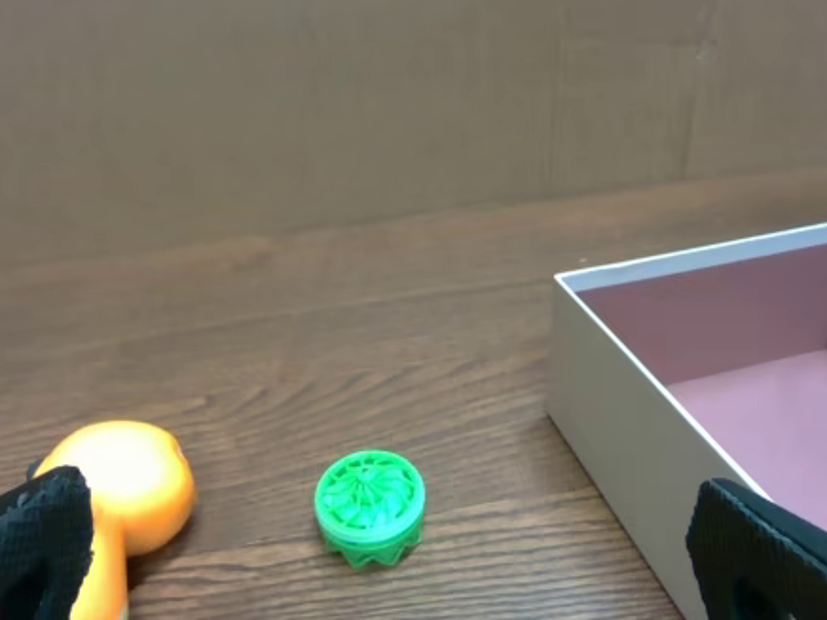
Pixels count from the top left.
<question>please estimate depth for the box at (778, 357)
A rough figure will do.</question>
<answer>15 inches</answer>
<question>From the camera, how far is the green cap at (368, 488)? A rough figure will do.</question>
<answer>11 inches</answer>
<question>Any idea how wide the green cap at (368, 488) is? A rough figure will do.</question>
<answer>2 inches</answer>
